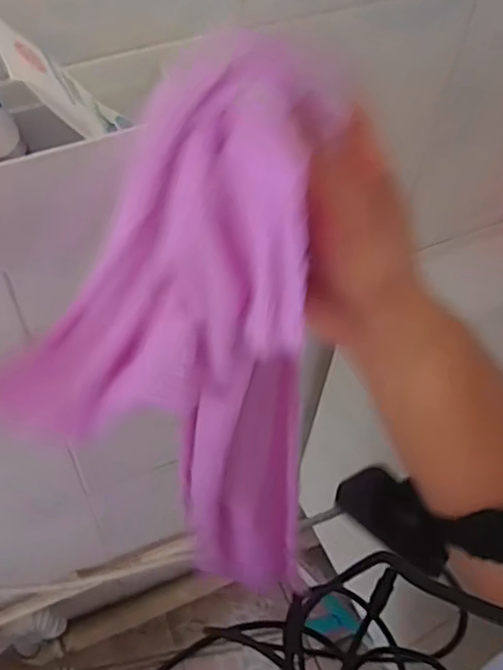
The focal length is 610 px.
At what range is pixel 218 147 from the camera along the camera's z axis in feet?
0.742

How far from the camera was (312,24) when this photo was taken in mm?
429

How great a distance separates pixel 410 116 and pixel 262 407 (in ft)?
1.101

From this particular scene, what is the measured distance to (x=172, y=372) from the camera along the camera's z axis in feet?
0.890

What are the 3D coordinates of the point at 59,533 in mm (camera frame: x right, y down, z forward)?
(-277, 284, 858)

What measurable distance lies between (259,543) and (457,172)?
0.436 metres

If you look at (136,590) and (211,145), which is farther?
(136,590)

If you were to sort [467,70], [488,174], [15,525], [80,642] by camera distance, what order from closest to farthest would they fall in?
[467,70], [488,174], [15,525], [80,642]

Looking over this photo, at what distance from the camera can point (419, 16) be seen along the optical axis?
0.468 metres

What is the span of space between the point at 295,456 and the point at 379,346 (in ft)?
0.386

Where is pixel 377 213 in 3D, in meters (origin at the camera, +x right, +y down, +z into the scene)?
(0.050, -0.049, 0.251)

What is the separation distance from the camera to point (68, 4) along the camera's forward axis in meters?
0.343

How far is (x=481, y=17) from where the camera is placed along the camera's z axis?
496mm

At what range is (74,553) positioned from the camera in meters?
0.934

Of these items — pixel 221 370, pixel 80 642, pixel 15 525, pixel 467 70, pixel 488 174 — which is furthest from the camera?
pixel 80 642

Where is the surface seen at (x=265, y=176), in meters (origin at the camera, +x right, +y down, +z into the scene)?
(0.004, -0.058, 0.223)

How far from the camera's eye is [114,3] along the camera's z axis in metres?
0.355

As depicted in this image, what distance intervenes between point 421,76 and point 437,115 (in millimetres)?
58

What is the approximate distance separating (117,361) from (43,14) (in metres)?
0.212

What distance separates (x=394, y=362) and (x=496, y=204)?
0.500 meters

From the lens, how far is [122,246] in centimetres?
26.3

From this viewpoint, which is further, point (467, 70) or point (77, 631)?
point (77, 631)
